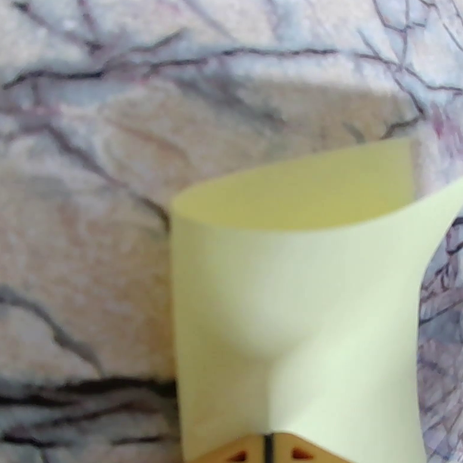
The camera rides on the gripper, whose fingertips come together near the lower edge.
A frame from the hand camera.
Input: Compute the up-down displacement of the paper at 301,261 from the gripper's pointing axis in the gripper's own frame.
Output: 4.2 cm up.
Input: For this image, determine the depth of the paper at 301,261.
Output: 8.6 cm.
Input: Sideways distance, fingertips to the paper at 301,261?
Output: 1.3 cm right.
